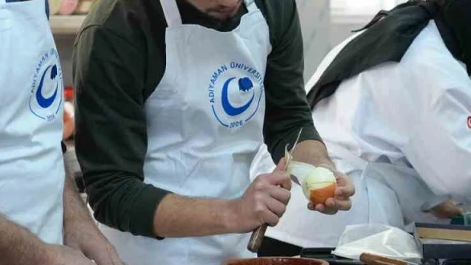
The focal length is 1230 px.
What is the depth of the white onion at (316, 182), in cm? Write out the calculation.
Endpoints: (318, 166), (318, 203)
True size ≈ 6.9 cm
Size in pixels = 203 - 166 = 37 px
Depth = focal length * true size / size in pixels = 1230 * 6.9 / 37 = 229.4 cm
